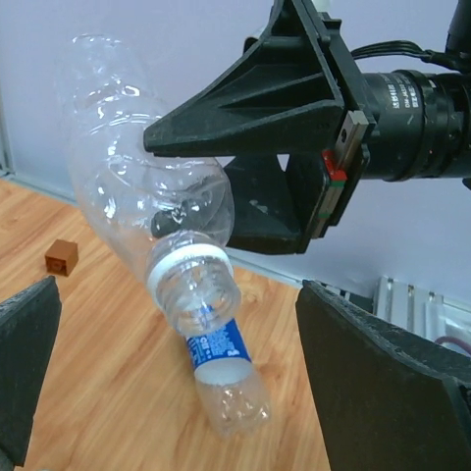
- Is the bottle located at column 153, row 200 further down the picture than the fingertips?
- No.
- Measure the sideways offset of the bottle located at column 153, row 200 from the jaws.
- 1.0 centimeters left.
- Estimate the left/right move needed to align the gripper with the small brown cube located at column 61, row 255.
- 16.3 centimeters left.
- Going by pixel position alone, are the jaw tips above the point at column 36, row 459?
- Yes.
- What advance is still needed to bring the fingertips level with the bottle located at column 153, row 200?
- Approximately 3.4 centimeters.
